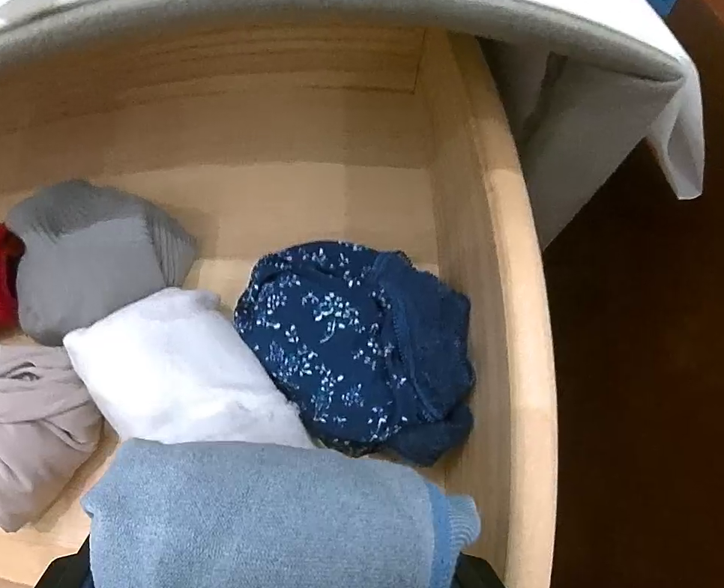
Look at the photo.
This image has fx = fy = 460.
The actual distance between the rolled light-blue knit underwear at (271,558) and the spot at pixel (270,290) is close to 12.7 centimetres.
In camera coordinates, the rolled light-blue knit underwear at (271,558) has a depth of 7.6 centimetres.
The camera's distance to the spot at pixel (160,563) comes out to 7.1 centimetres.
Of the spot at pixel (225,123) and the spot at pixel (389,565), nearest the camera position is the spot at pixel (389,565).
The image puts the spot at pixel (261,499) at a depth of 8.4 centimetres.
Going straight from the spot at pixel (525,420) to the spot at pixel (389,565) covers 6.7 centimetres.
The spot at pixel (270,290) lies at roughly 19.0 centimetres from the camera.
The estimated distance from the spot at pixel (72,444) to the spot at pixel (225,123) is 19.3 centimetres.
